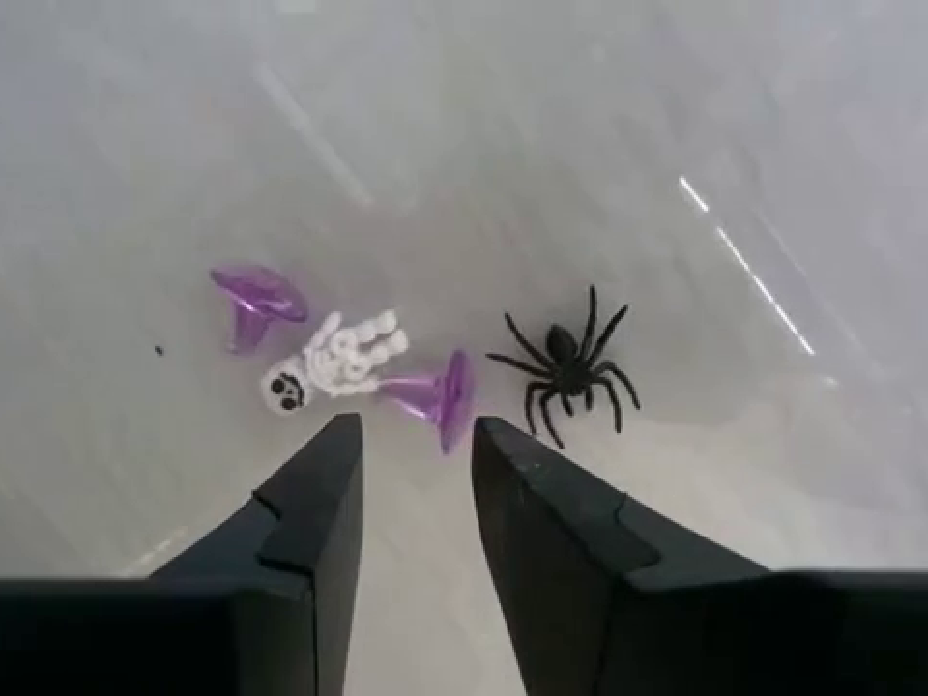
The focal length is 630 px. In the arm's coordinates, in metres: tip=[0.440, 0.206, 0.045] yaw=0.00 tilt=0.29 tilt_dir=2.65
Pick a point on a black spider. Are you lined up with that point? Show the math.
Black spider: at (573, 370)
Spot straight below the gripper: (460, 388)
Offset right in the picture: about 0.025 m
Offset up in the picture: about 0.006 m
Picture right, in the arm's axes = (cos(yaw), sin(yaw)) = (cos(0.00), sin(0.00)) = (1.000, 0.000)
Picture up, in the arm's axes = (-sin(yaw), cos(yaw)) = (0.000, 1.000)
Move = offset right * picture right + offset up * picture up = 0.025 * (1.000, 0.000) + 0.006 * (0.000, 1.000) = (0.025, 0.006) m
Target = tip + move = (0.440, 0.206) + (0.025, 0.006) = (0.465, 0.212) m
Distance to move = sqrt(0.025^2 + 0.006^2) = 0.026 m
Lined up (within 0.02 m)? 0.026 >= 0.02, so no
